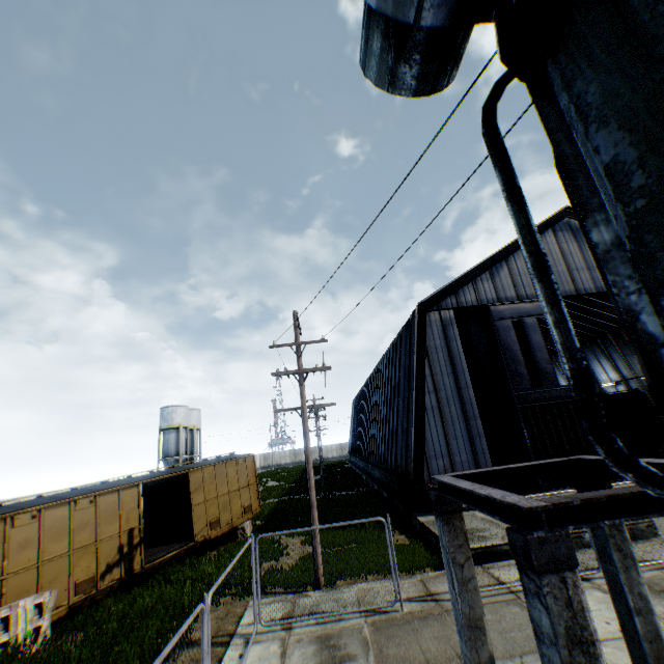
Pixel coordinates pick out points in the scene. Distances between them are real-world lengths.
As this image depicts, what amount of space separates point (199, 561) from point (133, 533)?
9.93 ft

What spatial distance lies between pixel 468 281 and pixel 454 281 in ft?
2.88

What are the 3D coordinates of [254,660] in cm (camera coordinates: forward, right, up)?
(729, -170, -721)

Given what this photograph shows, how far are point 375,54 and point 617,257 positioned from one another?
229 cm

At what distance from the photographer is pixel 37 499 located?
11664mm

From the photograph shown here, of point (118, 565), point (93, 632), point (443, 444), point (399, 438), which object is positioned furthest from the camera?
point (399, 438)

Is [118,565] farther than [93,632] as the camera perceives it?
Yes

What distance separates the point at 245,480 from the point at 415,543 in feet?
33.9

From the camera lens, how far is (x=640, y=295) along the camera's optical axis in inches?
41.6

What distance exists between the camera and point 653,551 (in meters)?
10.0

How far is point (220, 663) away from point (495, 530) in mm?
9684

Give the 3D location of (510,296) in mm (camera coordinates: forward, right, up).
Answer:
(20688, 11152, 2230)

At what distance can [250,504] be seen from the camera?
19125mm

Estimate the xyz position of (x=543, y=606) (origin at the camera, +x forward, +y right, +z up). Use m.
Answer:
(2.40, 1.53, -1.99)

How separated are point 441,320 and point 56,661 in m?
20.0

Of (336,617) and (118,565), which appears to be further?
(118,565)

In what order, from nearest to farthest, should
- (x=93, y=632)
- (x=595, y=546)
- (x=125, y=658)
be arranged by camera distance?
(x=595, y=546) → (x=125, y=658) → (x=93, y=632)

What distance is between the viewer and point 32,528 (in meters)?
10.4

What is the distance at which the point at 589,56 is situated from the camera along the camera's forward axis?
4.95 feet

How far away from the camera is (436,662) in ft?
21.3

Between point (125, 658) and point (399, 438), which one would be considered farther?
point (399, 438)

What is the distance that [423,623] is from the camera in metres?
7.87

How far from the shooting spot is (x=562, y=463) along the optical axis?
193 inches
